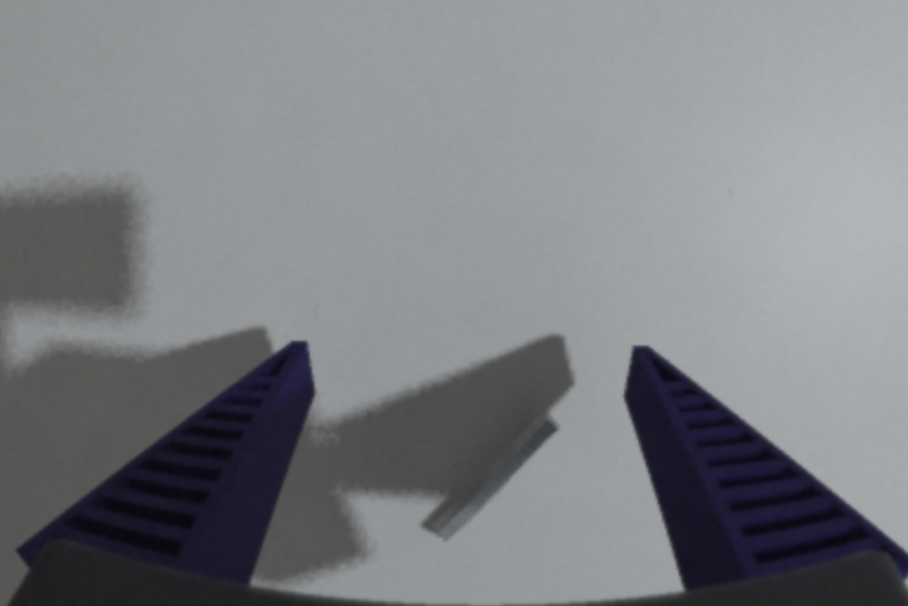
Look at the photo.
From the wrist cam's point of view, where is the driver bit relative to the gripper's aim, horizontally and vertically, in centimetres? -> 0.6 to the right; 3.1 down
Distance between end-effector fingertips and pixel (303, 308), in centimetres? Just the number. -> 4.4
